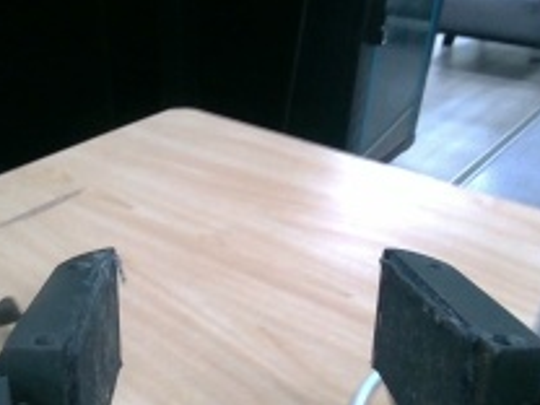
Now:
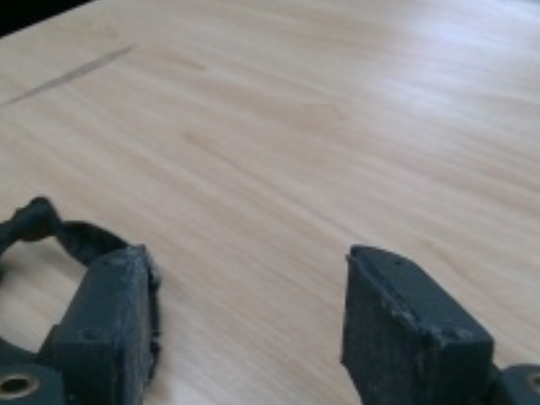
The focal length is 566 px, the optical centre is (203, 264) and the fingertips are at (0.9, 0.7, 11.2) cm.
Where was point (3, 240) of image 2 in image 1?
out of view
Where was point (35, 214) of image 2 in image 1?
[3, 308]
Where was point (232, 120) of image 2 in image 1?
[146, 245]
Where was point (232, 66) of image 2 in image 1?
[151, 205]
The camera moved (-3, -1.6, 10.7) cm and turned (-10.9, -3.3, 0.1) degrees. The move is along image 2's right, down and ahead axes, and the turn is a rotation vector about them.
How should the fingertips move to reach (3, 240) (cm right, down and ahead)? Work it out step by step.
In image 1: out of view, so can't triangulate
Depth by eye ≈ 18.8 cm
Right of the camera = (x − centre x) × depth / focal length = (3 − 203) × 18.8 / 566 = -6.6 cm
Down from the camera = (y − centre y) × depth / focal length = (240 − 264) × 18.8 / 566 = -0.8 cm
Offset = (right, down, depth) − fingertips = (-6.6, -0.8, 18.8) − (0.9, 0.7, 11.2) = (-7.5, -1.5, 7.6) cm
Between the fingers? no
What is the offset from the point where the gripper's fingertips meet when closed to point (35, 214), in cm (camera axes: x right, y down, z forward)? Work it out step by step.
In image 1: (3, 308)
Lens distortion: small, but the point shifts too little to triangulate reliably
Depth by eye ≈ 18.8 cm
Right of the camera = (x − centre x) × depth / focal length = (35 − 203) × 18.8 / 566 = -5.6 cm
Down from the camera = (y − centre y) × depth / focal length = (214 − 264) × 18.8 / 566 = -1.7 cm
Offset = (right, down, depth) − fingertips = (-5.6, -1.7, 18.8) − (0.9, 0.7, 11.2) = (-6.5, -2.4, 7.6) cm
Between the fingers? no
